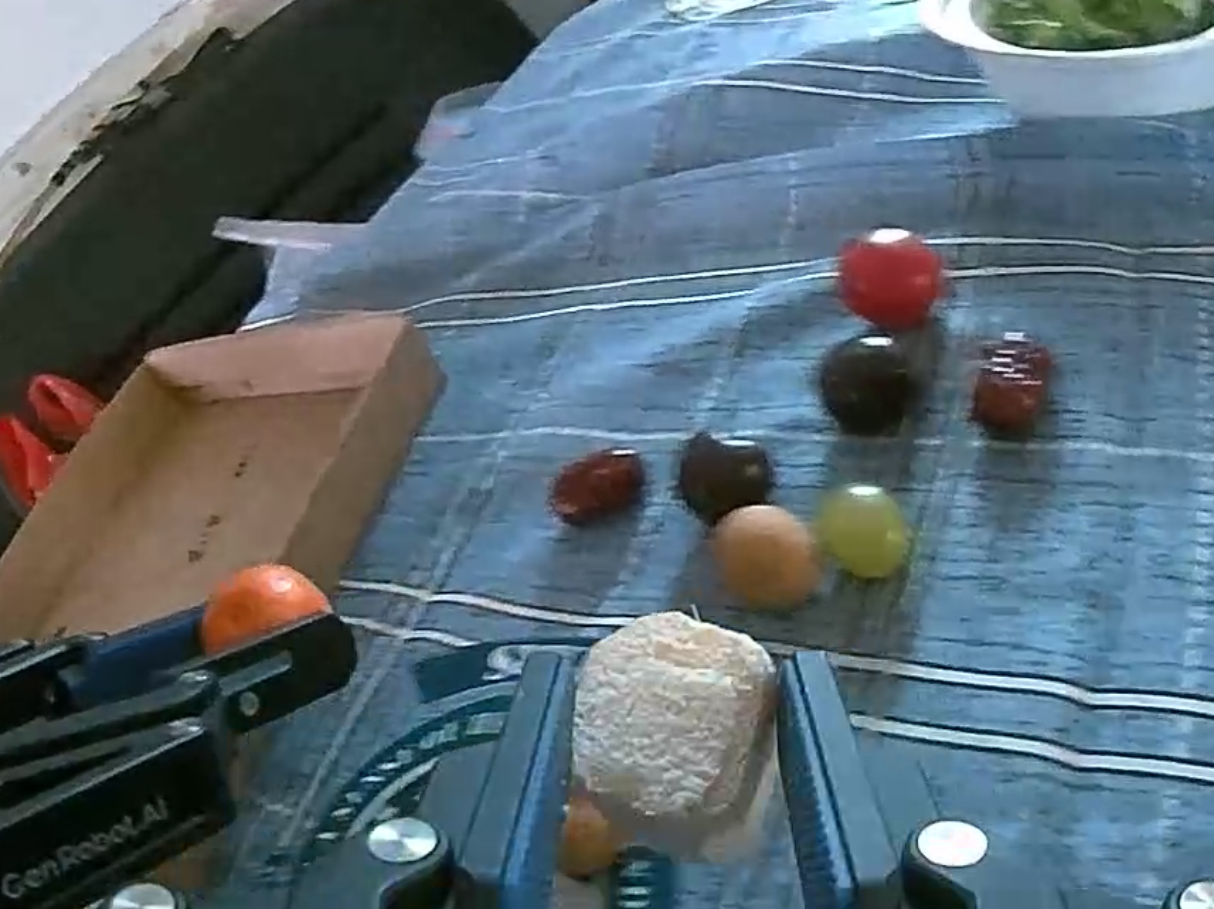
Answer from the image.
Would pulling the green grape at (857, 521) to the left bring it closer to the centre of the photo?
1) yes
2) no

1

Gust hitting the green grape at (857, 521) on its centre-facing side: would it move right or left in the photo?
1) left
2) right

2

